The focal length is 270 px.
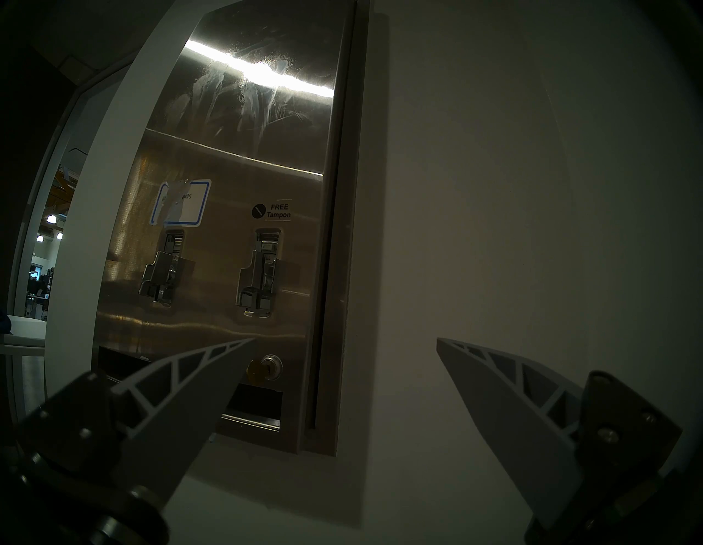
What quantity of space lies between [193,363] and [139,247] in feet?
1.012

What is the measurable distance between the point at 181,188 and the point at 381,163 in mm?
245

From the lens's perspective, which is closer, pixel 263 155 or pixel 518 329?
pixel 518 329

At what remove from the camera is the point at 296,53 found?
315mm

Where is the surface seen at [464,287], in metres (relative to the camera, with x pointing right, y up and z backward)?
(0.122, -0.018, -0.270)

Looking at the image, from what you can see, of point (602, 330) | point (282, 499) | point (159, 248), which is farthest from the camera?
point (159, 248)

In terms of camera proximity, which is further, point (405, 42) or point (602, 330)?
point (405, 42)

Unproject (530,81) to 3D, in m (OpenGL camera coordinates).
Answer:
(0.251, 0.259, -0.306)

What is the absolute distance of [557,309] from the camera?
24.6 centimetres

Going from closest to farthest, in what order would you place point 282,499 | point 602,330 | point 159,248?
point 602,330 → point 282,499 → point 159,248

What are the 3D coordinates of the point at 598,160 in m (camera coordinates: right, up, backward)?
(0.309, 0.136, -0.267)

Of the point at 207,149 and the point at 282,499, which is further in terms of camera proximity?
the point at 207,149

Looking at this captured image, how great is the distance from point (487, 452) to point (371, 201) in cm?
29.2

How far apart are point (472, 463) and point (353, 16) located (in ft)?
2.044

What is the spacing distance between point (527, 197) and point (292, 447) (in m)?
0.347

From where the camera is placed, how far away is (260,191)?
0.278 m

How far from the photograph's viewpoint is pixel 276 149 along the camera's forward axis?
28.6 cm

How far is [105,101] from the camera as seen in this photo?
1.801 metres

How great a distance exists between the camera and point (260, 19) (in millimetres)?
356

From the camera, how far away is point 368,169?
320 millimetres

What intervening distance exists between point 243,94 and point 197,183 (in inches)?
5.21

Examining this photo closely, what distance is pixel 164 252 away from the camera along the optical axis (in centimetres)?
29.1

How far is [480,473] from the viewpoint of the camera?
22.7cm
